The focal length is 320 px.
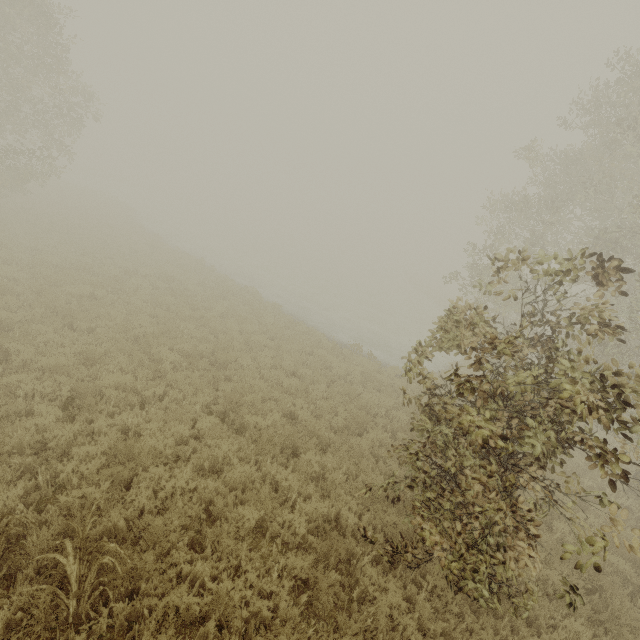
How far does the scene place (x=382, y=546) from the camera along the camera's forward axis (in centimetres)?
623

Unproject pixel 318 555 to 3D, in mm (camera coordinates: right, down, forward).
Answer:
(-26, 4160, 5652)

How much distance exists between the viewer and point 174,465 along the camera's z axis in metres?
6.45

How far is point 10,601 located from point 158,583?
1685mm

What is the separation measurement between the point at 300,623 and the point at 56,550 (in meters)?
3.72

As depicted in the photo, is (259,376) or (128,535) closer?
(128,535)

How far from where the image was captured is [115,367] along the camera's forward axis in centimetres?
871

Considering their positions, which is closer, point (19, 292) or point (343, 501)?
point (343, 501)

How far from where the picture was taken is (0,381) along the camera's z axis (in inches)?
267

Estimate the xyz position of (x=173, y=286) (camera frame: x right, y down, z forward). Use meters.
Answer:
(-7.06, -1.61, 15.42)

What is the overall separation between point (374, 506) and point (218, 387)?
5.32 meters

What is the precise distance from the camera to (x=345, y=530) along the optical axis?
6.43 m

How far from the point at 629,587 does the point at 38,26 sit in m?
26.5

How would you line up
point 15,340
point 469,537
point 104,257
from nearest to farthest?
1. point 469,537
2. point 15,340
3. point 104,257

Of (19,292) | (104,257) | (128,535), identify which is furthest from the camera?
(104,257)

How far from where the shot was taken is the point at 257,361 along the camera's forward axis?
11.4 metres

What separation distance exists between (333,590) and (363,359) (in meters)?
9.38

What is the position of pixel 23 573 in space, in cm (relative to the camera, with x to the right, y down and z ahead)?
(-381, 326, 411)

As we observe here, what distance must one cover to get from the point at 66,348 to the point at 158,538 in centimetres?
601

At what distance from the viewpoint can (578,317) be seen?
4332 millimetres

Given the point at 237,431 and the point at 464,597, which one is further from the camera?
the point at 237,431
